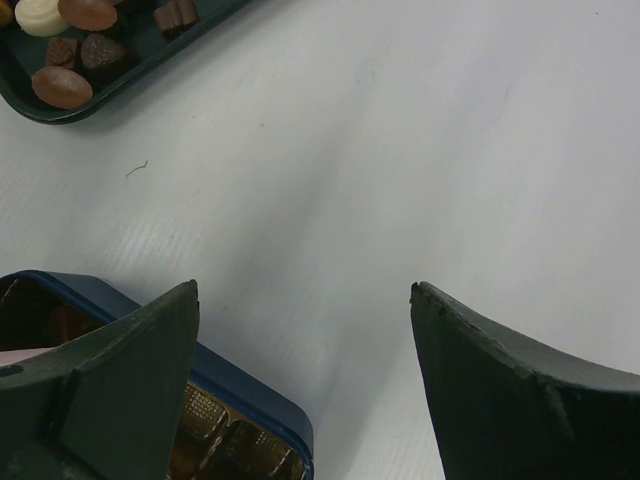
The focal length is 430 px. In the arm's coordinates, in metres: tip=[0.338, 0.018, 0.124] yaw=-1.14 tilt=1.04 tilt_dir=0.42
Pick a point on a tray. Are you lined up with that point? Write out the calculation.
Tray: pixel (8, 52)
Going straight down, the gripper lands at: (304, 298)
Error right in the picture ≈ -0.193 m
Error up in the picture ≈ 0.159 m
Picture right, in the arm's axes = (cos(yaw), sin(yaw)) = (cos(-1.14), sin(-1.14)) = (0.418, -0.909)
Picture up, in the arm's axes = (-sin(yaw), cos(yaw)) = (0.909, 0.418)
Move = error right * picture right + error up * picture up = -0.193 * (0.418, -0.909) + 0.159 * (0.909, 0.418) = (0.064, 0.242) m
Target = tip + move = (0.338, 0.018) + (0.064, 0.242) = (0.402, 0.260) m
Distance to move = sqrt(0.064^2 + 0.242^2) = 0.250 m
Lined up (within 0.02 m)? 0.250 >= 0.02, so no
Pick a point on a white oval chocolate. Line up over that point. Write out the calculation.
White oval chocolate: pixel (40, 20)
Going straight down, the gripper lands at: (304, 298)
Error right in the picture ≈ -0.169 m
Error up in the picture ≈ 0.177 m
Picture right, in the arm's axes = (cos(yaw), sin(yaw)) = (cos(-1.14), sin(-1.14)) = (0.418, -0.909)
Picture up, in the arm's axes = (-sin(yaw), cos(yaw)) = (0.909, 0.418)
Move = error right * picture right + error up * picture up = -0.169 * (0.418, -0.909) + 0.177 * (0.909, 0.418) = (0.090, 0.228) m
Target = tip + move = (0.338, 0.018) + (0.090, 0.228) = (0.428, 0.246) m
Distance to move = sqrt(0.090^2 + 0.228^2) = 0.245 m
Lined up before moving (within 0.02 m)? 0.245 >= 0.02, so no
